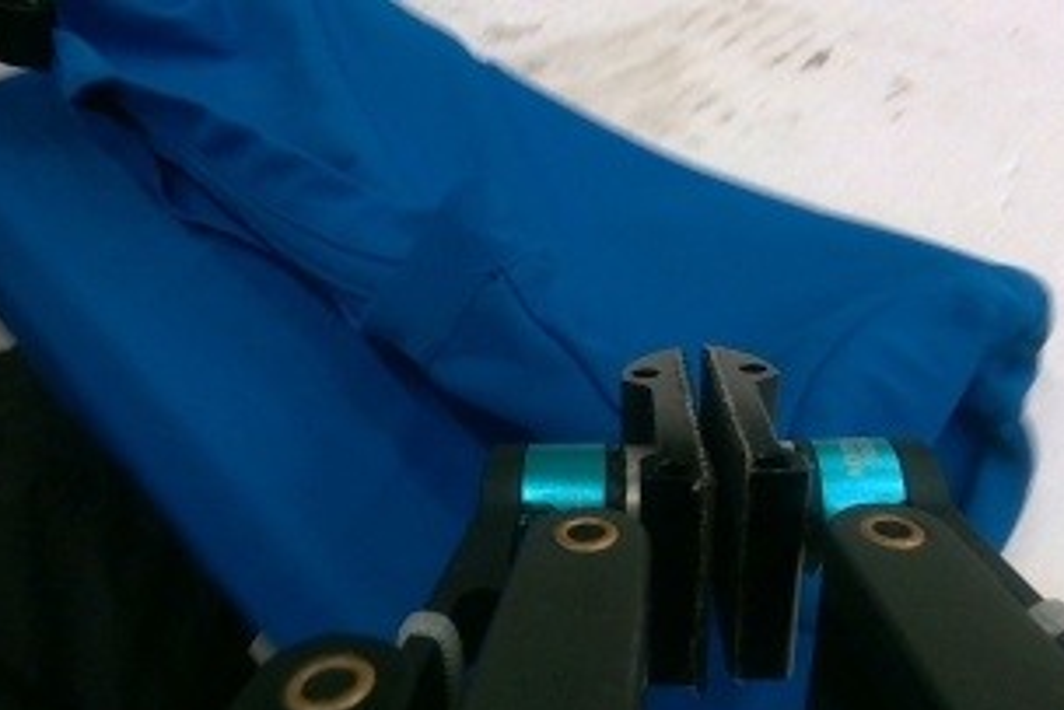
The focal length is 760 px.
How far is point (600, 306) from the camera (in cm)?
18.8
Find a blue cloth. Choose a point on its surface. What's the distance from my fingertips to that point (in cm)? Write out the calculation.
Where the fingertips would meet: pixel (675, 463), depth ≈ 11.2 cm
Blue cloth: pixel (341, 267), depth ≈ 19.0 cm
Forward = object depth − fingertip depth = 19.0 − 11.2 = 7.8 cm
Right of the fingertips ≈ -7.7 cm
Down from the fingertips ≈ -4.4 cm
Total distance = √(forward² + right² + down²) = √(7.8² + (-7.7)² + (-4.4)²) = 11.8 cm
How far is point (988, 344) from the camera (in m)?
0.17
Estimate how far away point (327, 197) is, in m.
0.20
